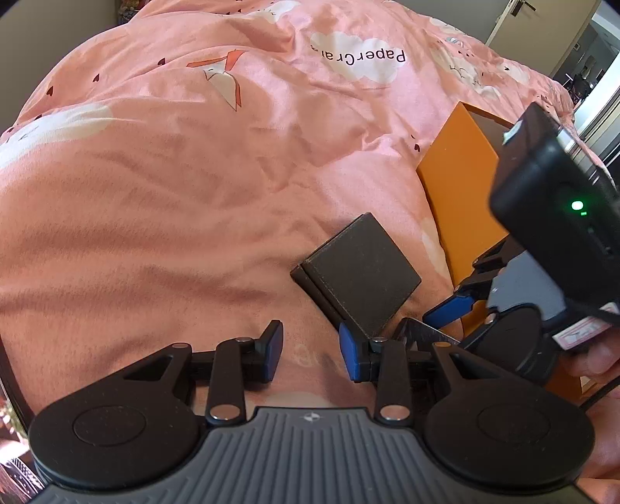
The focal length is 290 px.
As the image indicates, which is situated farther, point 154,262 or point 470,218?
point 470,218

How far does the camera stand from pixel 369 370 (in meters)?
0.103

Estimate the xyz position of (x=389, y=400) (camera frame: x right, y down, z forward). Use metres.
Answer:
(0.020, 0.035, 0.065)

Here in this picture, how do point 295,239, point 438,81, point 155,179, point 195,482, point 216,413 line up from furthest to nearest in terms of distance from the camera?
1. point 438,81
2. point 295,239
3. point 155,179
4. point 216,413
5. point 195,482

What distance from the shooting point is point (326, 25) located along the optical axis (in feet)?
1.297

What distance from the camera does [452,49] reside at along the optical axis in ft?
1.812

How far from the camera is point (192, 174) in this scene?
0.640 feet

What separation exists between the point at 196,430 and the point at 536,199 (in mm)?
107

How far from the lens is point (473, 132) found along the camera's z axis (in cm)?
23.3

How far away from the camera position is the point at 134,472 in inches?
1.43

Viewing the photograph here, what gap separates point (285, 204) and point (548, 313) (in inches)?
8.65

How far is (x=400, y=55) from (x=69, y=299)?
1.803ft

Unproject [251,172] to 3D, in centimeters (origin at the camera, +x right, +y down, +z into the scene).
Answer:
(-5.5, -8.1, 25.6)

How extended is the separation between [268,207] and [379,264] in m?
0.105

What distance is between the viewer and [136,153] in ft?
0.505

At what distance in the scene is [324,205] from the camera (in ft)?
0.893

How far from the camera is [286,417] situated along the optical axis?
0.060 metres

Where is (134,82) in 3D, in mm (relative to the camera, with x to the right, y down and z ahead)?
(-174, -176, 207)

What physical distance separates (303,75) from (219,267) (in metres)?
0.331

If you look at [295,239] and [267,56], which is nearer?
[295,239]

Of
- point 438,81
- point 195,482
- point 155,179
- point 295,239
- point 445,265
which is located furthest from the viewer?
point 438,81

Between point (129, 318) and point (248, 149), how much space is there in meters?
0.207
